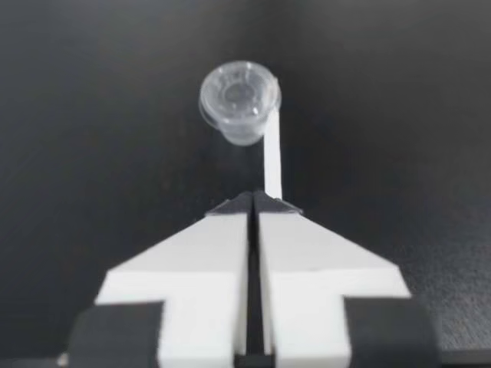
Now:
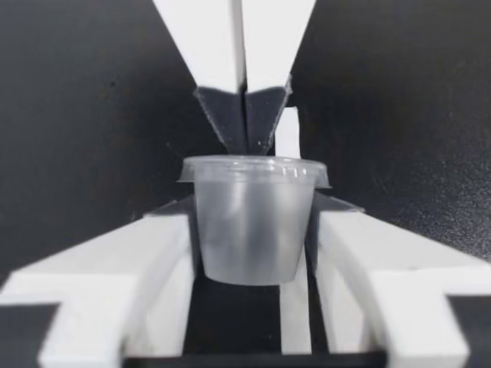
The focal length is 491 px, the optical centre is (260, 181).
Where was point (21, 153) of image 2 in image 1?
[123, 104]
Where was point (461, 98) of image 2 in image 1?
[364, 76]
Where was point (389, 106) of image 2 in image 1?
[325, 80]
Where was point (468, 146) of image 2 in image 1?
[367, 99]
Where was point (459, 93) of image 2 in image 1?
[364, 74]
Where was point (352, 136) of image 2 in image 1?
[305, 95]
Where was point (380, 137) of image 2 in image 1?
[320, 95]
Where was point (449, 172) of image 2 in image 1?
[356, 112]
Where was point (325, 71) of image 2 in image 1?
[291, 64]
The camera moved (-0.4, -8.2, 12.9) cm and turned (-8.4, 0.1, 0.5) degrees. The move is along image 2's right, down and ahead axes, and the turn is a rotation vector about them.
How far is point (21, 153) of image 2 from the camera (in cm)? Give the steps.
Match in image 1: (123, 104)
Lens distortion: small
Without the rotation = (123, 104) rotated by (8.4, -0.1, -0.5) degrees = (116, 29)
Disparity in y = 29 - 153 = -124 px
Pixels from centre = 29 - 181 = -152 px
Depth = (focal length * move down - pixels from centre * move ahead) / disparity = (491 * (-8.2) - (-152) * 12.9) / (-124) = (-4026.2 - (-1960.8)) / (-124) = -2065.4 / (-124) = 16.7 cm
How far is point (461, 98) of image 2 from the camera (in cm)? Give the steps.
Match in image 1: (364, 76)
Lens distortion: small
Without the rotation = (364, 76) rotated by (8.4, -0.1, -0.5) degrees = (366, -3)
Disparity in y = -3 - 98 = -101 px
Pixels from centre = -3 - 181 = -184 px
Depth = (focal length * move down - pixels from centre * move ahead) / disparity = (491 * (-8.2) - (-184) * 12.9) / (-101) = (-4026.2 - (-2373.6)) / (-101) = -1652.6 / (-101) = 16.4 cm
